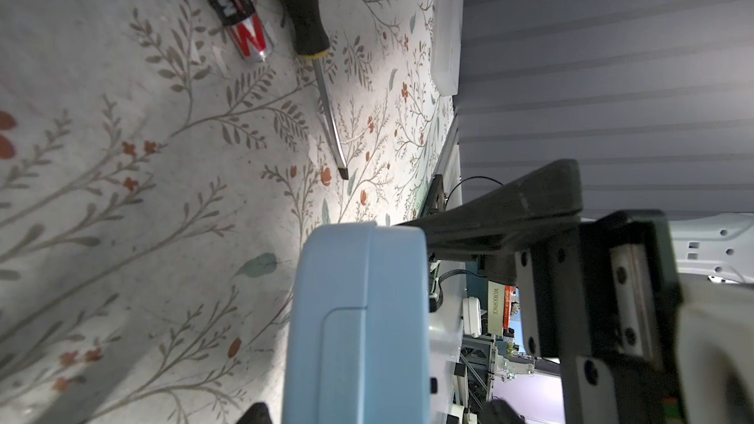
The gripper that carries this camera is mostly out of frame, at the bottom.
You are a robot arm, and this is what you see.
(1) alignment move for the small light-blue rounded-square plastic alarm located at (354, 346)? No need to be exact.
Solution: Left: 5 millimetres / up: 33 millimetres.
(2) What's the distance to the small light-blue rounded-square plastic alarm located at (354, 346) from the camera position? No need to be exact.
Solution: Approximately 75 millimetres.
